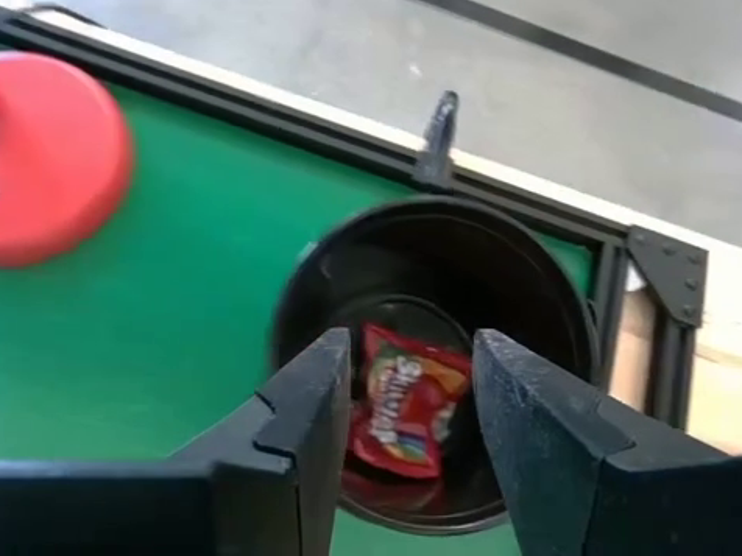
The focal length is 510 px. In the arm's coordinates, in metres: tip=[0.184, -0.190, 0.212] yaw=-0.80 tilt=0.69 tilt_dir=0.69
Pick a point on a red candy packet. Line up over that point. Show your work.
Red candy packet: pixel (402, 408)
Spot straight below the gripper: (374, 411)
Error right in the picture ≈ 0.017 m
Error up in the picture ≈ 0.002 m
Picture right, in the arm's axes = (cos(yaw), sin(yaw)) = (cos(-0.80), sin(-0.80)) = (0.697, -0.717)
Picture up, in the arm's axes = (-sin(yaw), cos(yaw)) = (0.717, 0.697)
Move = error right · picture right + error up · picture up = 0.017 · (0.697, -0.717) + 0.002 · (0.717, 0.697) = (0.013, -0.011) m
New position = tip + move = (0.184, -0.190) + (0.013, -0.011) = (0.197, -0.201) m
Length of the move = √(0.013² + (-0.011)²) = 0.017 m
Already lined up (within 0.02 m)? 0.017 < 0.02, so yes
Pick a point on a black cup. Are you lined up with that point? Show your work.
Black cup: pixel (426, 260)
Spot straight below the gripper: (374, 411)
Error right in the picture ≈ 0.029 m
Error up in the picture ≈ 0.085 m
Picture right, in the arm's axes = (cos(yaw), sin(yaw)) = (cos(-0.80), sin(-0.80)) = (0.697, -0.717)
Picture up, in the arm's axes = (-sin(yaw), cos(yaw)) = (0.717, 0.697)
Move = error right · picture right + error up · picture up = 0.029 · (0.697, -0.717) + 0.085 · (0.717, 0.697) = (0.081, 0.038) m
New position = tip + move = (0.184, -0.190) + (0.081, 0.038) = (0.265, -0.152) m
Length of the move = √(0.081² + 0.038²) = 0.089 m
Lined up (within 0.02 m)? 0.089 ≥ 0.02, so no
